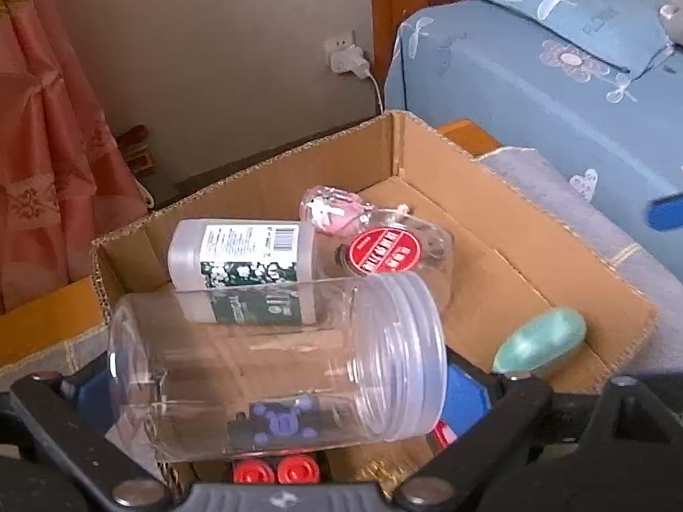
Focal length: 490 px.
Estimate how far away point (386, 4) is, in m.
1.00
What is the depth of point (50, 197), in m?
0.70
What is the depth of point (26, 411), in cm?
7.8
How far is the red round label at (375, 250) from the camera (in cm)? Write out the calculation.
Physical size ≈ 4.4 cm
Edges: (348, 252), (421, 247)
Size in pixels = sqrt((421 - 348)^2 + (252 - 247)^2) = 73 px
Distance from the camera = focal length * physical size / size in pixels = 490 * 4.4 / 73 = 29.5 cm
